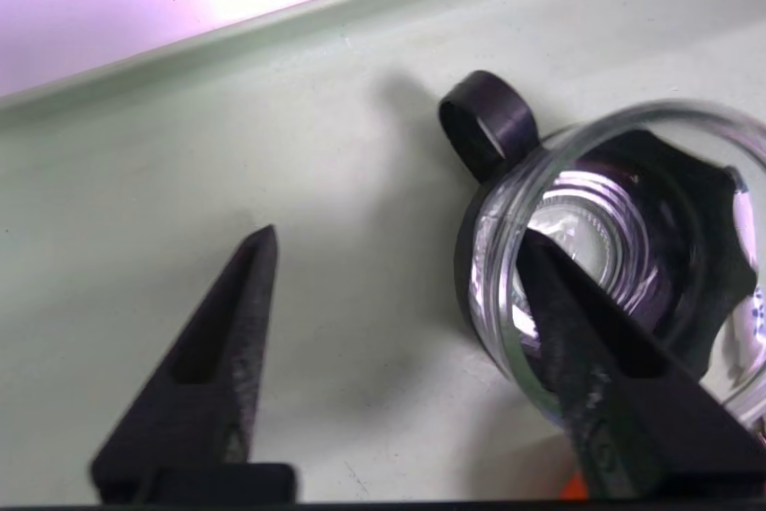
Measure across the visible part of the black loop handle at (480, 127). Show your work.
Physical span: about 2.4 cm
Endpoints: (454, 147), (521, 98)
Apparent span = sqrt((521 - 454)^2 + (147 - 98)^2) = 83 px
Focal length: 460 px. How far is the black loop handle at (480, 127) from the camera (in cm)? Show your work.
Distance from the camera = focal length * physical span / apparent span = 460 * 2.4 / 83 = 13.3 cm
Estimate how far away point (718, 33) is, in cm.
14.6
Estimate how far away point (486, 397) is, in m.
0.151
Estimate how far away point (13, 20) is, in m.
0.135
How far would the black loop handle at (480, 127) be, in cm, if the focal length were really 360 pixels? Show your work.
Distance from the camera = focal length * physical span / apparent span = 360 * 2.4 / 83 = 10.4 cm
